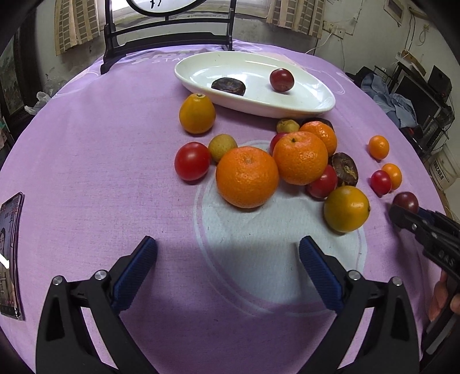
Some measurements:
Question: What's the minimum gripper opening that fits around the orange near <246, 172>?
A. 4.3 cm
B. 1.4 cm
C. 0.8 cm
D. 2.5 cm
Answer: A.

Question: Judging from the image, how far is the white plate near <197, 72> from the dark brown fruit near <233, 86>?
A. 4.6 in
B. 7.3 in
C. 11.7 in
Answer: A.

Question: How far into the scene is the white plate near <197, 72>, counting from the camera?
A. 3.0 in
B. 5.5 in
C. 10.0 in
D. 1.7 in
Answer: C.

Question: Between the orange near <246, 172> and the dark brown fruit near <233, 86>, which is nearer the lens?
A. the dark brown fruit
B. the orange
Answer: B.

